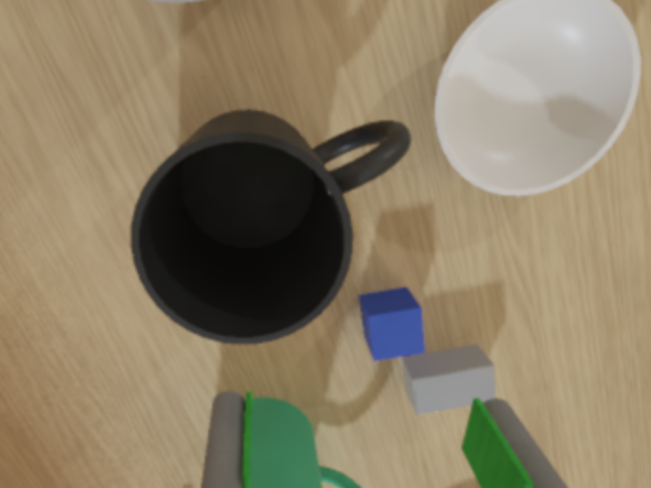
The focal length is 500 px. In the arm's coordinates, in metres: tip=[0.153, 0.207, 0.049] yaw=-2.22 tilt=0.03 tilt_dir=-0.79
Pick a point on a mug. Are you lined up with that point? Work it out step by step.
Mug: at (254, 224)
Going straight down, the gripper lands at: (314, 268)
Offset right in the image ≈ -0.037 m
Offset up in the image ≈ 0.027 m
Image right, in the arm's axes = (cos(yaw), sin(yaw)) = (cos(-2.22), sin(-2.22)) = (-0.605, -0.797)
Image up, in the arm's axes = (-sin(yaw), cos(yaw)) = (0.797, -0.605)
Move = offset right · image right + offset up · image up = -0.037 · (-0.605, -0.797) + 0.027 · (0.797, -0.605) = (0.044, 0.013) m
Goal = tip + move = (0.153, 0.207) + (0.044, 0.013) = (0.197, 0.220) m
Length of the move = √(0.044² + 0.013²) = 0.046 m
Lined up (within 0.02 m)? 0.046 ≥ 0.02, so no
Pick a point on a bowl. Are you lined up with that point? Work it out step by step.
Bowl: at (537, 89)
Going straight down, the gripper lands at: (314, 268)
Offset right in the image ≈ 0.105 m
Offset up in the image ≈ 0.102 m
Image right, in the arm's axes = (cos(yaw), sin(yaw)) = (cos(-2.22), sin(-2.22)) = (-0.605, -0.797)
Image up, in the arm's axes = (-sin(yaw), cos(yaw)) = (0.797, -0.605)
Move = offset right · image right + offset up · image up = 0.105 · (-0.605, -0.797) + 0.102 · (0.797, -0.605) = (0.018, -0.145) m
Goal = tip + move = (0.153, 0.207) + (0.018, -0.145) = (0.171, 0.062) m
Length of the move = √(0.018² + (-0.145)²) = 0.146 m
Lined up (within 0.02 m)? 0.146 ≥ 0.02, so no
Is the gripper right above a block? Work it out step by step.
Block: at (393, 323)
Going straight down, the gripper lands at: (314, 268)
Offset right in the image ≈ 0.042 m
Offset up in the image ≈ -0.020 m
Image right, in the arm's axes = (cos(yaw), sin(yaw)) = (cos(-2.22), sin(-2.22)) = (-0.605, -0.797)
Image up, in the arm's axes = (-sin(yaw), cos(yaw)) = (0.797, -0.605)
Move = offset right · image right + offset up · image up = 0.042 · (-0.605, -0.797) + (-0.020) · (0.797, -0.605) = (-0.041, -0.021) m
Goal = tip + move = (0.153, 0.207) + (-0.041, -0.021) = (0.112, 0.186) m
Length of the move = √((-0.041)² + (-0.021)²) = 0.046 m
Lined up (within 0.02 m)? 0.046 ≥ 0.02, so no
